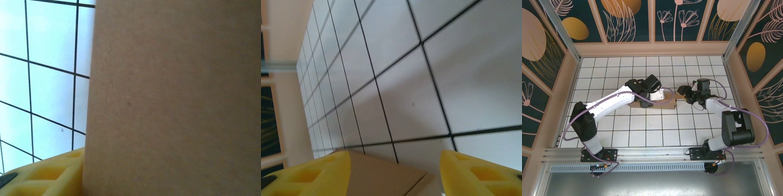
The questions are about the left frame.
Query: How far is the cardboard seen at (186, 89) from the end of the gripper fingers?
Result: approximately 53 millimeters
